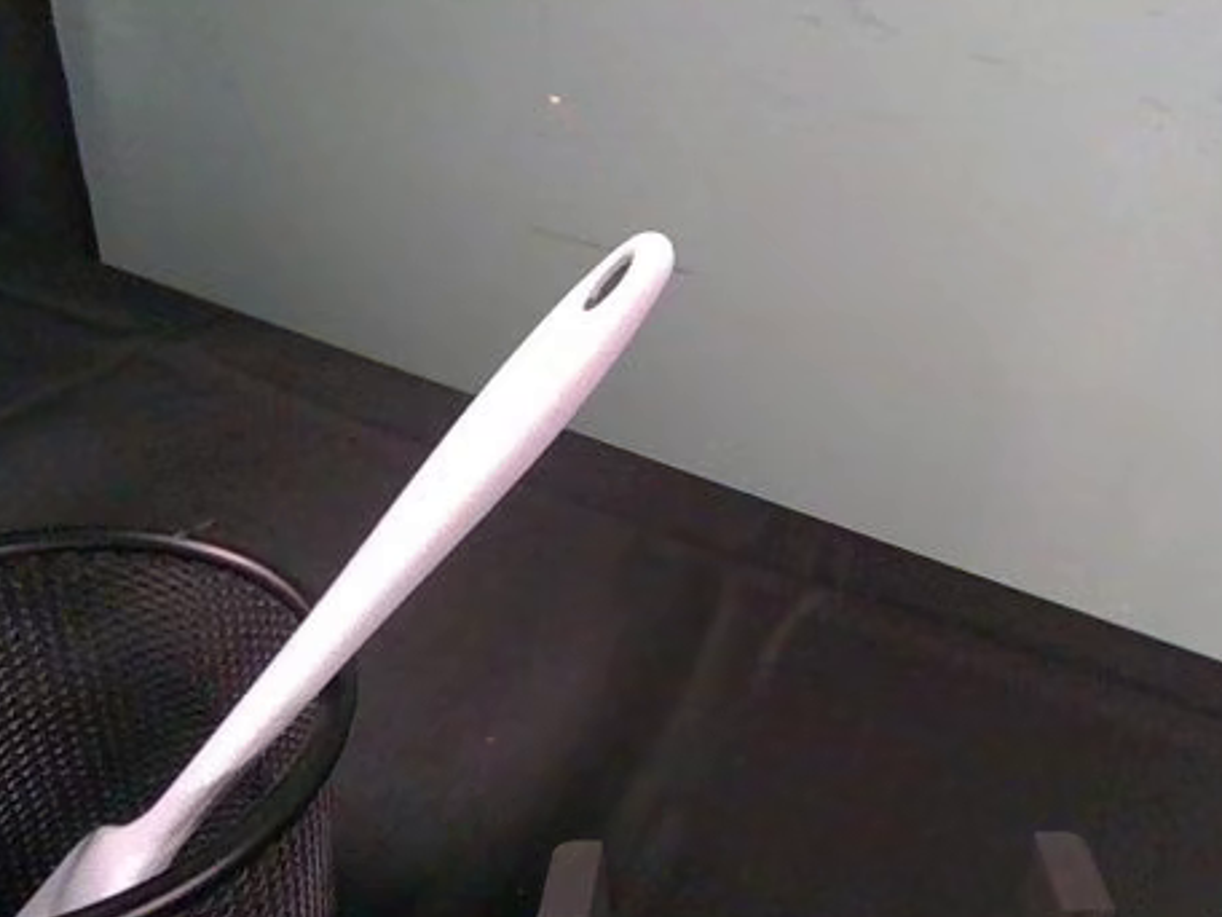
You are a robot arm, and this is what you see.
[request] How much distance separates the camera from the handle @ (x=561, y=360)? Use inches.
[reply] 6.2 in
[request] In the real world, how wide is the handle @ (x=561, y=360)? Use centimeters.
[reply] 1.1 cm
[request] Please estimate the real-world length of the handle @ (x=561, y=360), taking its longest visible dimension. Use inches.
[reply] 5.0 in
